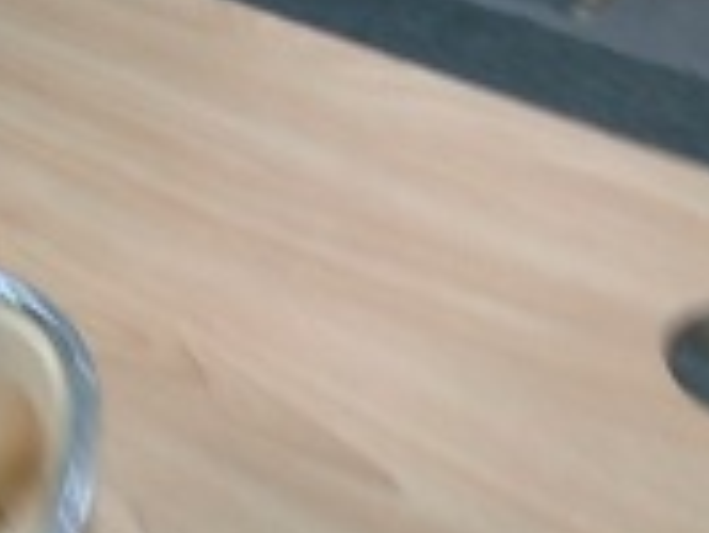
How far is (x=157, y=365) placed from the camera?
1.212 ft

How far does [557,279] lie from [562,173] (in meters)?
0.06

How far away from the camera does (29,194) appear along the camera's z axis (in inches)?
17.03

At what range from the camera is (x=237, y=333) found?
38.0 cm

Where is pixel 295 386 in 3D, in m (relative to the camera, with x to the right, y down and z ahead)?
(-0.019, 0.038, 0.364)

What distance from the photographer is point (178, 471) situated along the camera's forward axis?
0.34 m

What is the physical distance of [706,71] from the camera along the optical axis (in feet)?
5.09

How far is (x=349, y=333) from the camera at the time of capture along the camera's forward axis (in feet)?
1.25

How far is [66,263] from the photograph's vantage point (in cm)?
40.4

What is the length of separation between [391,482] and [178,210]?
0.469 ft

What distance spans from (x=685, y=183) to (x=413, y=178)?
9.9 centimetres

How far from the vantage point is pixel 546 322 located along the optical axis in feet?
1.27

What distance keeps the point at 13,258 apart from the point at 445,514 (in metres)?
0.18

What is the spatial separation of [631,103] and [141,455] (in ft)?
4.13

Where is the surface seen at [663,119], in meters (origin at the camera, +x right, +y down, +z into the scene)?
(0.379, -0.182, 1.479)

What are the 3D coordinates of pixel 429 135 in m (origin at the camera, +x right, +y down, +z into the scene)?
(0.028, -0.051, 0.461)

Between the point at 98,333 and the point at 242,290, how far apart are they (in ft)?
0.17

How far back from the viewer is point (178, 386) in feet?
1.19
